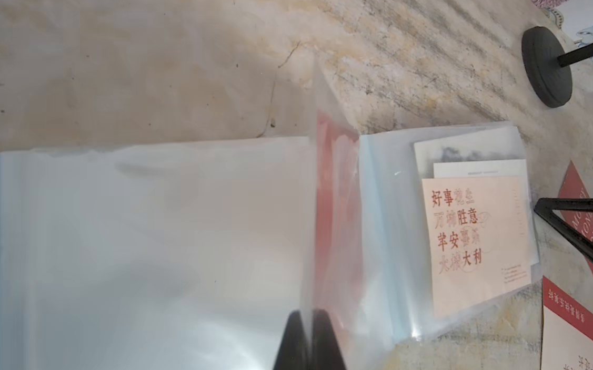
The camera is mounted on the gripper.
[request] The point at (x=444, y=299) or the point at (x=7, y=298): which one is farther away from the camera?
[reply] the point at (x=444, y=299)
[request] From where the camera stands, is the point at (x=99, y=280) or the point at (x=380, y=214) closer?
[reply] the point at (x=99, y=280)
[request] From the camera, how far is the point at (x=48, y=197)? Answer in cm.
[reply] 16.9 centimetres
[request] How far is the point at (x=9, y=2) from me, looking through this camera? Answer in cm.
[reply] 16.6 centimetres
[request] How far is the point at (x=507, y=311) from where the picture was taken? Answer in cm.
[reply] 34.9 centimetres
